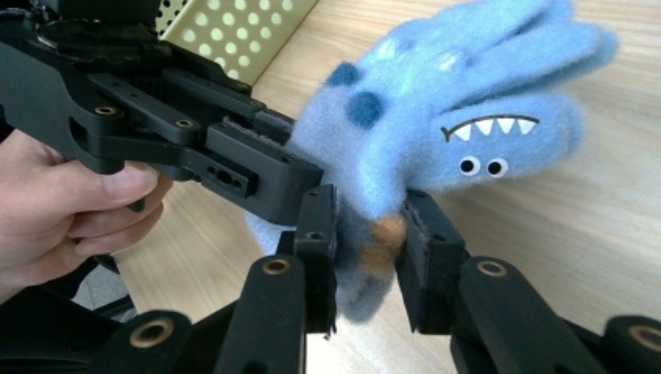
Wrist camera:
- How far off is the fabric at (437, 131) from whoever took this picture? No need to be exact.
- 85 mm
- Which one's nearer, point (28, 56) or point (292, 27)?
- Point (28, 56)
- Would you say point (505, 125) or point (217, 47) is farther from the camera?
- Point (217, 47)
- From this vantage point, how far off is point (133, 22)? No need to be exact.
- 154 mm
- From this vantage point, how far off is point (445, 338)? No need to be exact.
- 149 mm
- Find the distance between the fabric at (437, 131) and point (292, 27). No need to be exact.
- 256 mm
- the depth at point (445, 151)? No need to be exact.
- 86 mm
